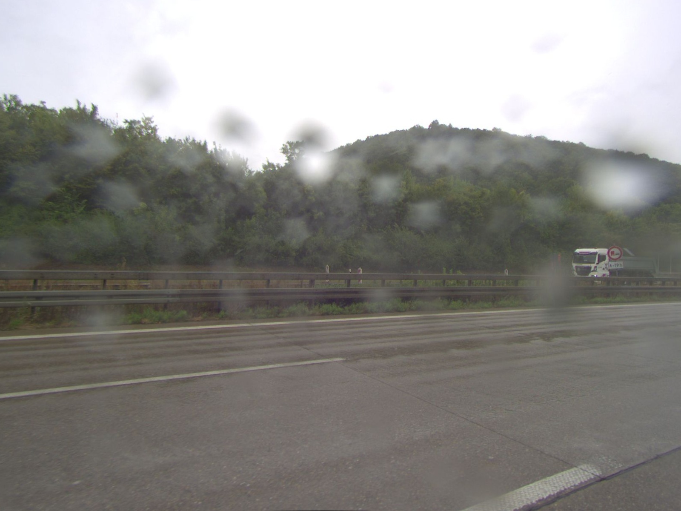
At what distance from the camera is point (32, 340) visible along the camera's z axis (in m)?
8.43

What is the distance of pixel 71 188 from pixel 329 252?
22.6m

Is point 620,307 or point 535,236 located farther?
point 535,236

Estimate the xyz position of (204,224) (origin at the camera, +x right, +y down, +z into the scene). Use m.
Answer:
(-11.38, -2.52, 34.75)

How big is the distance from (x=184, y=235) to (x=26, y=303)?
85.3 feet

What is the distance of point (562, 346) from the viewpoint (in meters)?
23.6

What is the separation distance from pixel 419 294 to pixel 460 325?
15.8 ft

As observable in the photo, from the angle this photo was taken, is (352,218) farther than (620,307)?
Yes

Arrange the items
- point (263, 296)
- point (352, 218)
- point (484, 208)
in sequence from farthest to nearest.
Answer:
1. point (484, 208)
2. point (352, 218)
3. point (263, 296)

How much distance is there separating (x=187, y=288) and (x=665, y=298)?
23.0m

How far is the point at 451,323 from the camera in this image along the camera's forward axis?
1017 centimetres

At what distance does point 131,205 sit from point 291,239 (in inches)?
572

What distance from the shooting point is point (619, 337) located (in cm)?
2255

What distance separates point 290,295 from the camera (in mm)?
11508

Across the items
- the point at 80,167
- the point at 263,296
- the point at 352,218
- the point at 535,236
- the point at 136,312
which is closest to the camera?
the point at 136,312

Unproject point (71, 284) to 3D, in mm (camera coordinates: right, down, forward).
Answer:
(-6451, 667, 9791)

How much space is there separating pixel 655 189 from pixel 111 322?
2482 centimetres

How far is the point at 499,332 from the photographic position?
908 centimetres

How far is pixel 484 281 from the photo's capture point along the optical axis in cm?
1620

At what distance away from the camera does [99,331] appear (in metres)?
8.09

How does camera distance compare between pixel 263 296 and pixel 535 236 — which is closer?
pixel 263 296

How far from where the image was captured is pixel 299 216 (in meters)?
42.3

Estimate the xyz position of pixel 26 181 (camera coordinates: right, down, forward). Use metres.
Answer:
(-22.81, -5.17, 29.61)
